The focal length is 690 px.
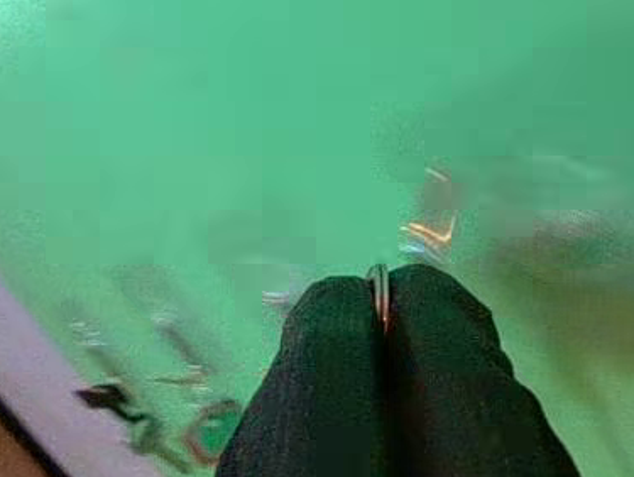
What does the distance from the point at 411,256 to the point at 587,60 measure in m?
0.05

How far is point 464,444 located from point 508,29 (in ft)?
0.19

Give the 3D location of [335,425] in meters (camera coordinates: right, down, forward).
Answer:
(0.002, 0.018, 0.066)

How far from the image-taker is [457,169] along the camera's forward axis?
0.11m

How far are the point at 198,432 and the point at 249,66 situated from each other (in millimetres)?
156

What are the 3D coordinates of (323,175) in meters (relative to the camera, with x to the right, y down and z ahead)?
(0.001, -0.013, 0.135)

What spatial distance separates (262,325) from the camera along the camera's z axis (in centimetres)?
19.3

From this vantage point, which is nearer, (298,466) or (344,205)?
(298,466)

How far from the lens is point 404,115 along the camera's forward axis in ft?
0.37

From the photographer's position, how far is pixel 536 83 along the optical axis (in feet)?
0.31

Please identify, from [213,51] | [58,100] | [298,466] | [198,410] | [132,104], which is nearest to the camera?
[298,466]

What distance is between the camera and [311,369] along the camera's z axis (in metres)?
0.07

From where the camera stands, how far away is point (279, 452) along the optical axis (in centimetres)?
6.4

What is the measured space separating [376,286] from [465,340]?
0.91 inches

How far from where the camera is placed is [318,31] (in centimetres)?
11.4

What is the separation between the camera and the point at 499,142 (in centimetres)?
10.4

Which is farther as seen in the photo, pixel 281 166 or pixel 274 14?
pixel 281 166
